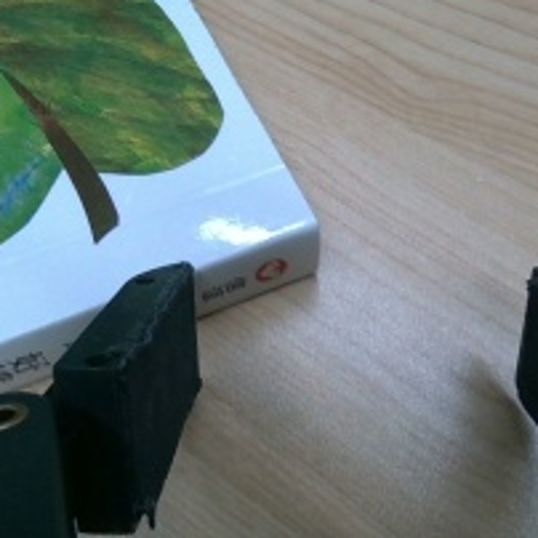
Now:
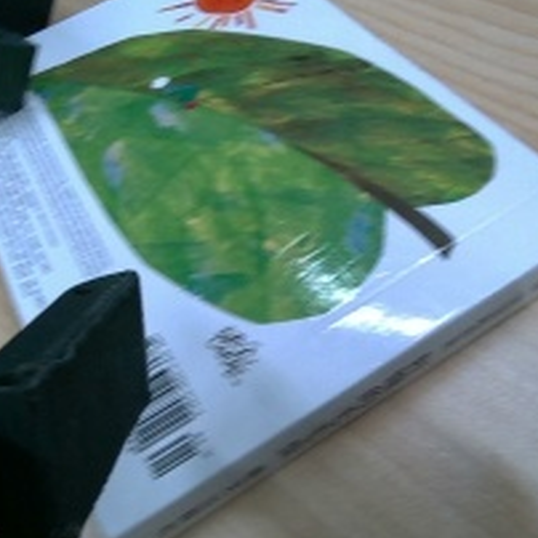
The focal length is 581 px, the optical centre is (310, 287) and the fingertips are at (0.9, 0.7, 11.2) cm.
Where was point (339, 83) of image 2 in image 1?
[97, 9]
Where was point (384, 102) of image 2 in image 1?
[133, 41]
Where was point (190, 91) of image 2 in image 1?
out of view
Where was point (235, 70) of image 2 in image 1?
out of view
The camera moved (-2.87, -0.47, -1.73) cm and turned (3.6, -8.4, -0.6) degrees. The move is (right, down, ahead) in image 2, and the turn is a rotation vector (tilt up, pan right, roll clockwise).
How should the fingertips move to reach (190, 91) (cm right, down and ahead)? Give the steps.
Match in image 1: out of view, so can't triangulate
Depth by eye ≈ 17.6 cm
Right of the camera = (x - centre x) × depth / focal length = (190 - 310) × 17.6 / 581 = -3.6 cm
Down from the camera = (y - centre y) × depth / focal length = (91 - 287) × 17.6 / 581 = -5.9 cm
From the fingertips = (right, down, depth) - fingertips = (-3.6, -5.9, 17.6) - (0.9, 0.7, 11.2) = (-4.5, -6.6, 6.4) cm
Between the fingers? no
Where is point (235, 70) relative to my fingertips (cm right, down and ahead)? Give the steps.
Match in image 1: out of view, so can't triangulate
Depth by eye ≈ 17.9 cm
Right of the camera = (x - centre x) × depth / focal length = (235 - 310) × 17.9 / 581 = -2.3 cm
Down from the camera = (y - centre y) × depth / focal length = (70 - 287) × 17.9 / 581 = -6.7 cm
From the fingertips = (right, down, depth) - fingertips = (-2.3, -6.7, 17.9) - (0.9, 0.7, 11.2) = (-3.2, -7.4, 6.7) cm
Between the fingers? no
